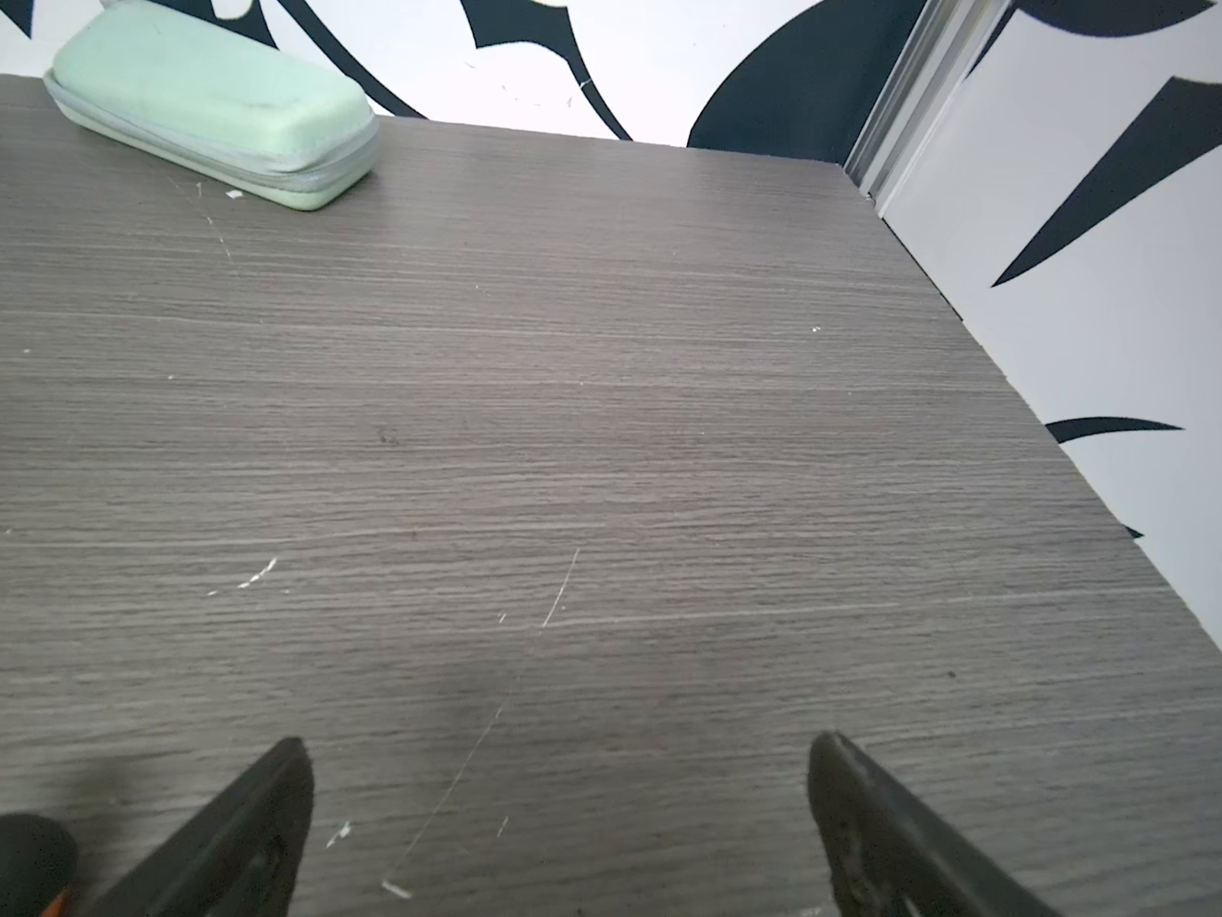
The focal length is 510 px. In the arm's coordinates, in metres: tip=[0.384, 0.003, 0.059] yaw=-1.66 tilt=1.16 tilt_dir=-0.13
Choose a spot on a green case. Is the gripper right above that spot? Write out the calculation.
Green case: pixel (169, 84)
Where the gripper would land: (566, 799)
Offset right in the picture ≈ -0.203 m
Offset up in the picture ≈ 0.266 m
Picture right, in the arm's axes = (cos(yaw), sin(yaw)) = (cos(-1.66), sin(-1.66)) = (-0.089, -0.996)
Picture up, in the arm's axes = (-sin(yaw), cos(yaw)) = (0.996, -0.089)
Move = offset right × picture right + offset up × picture up = -0.203 × (-0.089, -0.996) + 0.266 × (0.996, -0.089) = (0.283, 0.179) m
Target = tip + move = (0.384, 0.003) + (0.283, 0.179) = (0.667, 0.182) m
Length of the move = √(0.283² + 0.179²) = 0.335 m
Lined up (within 0.02 m)? 0.335 ≥ 0.02, so no
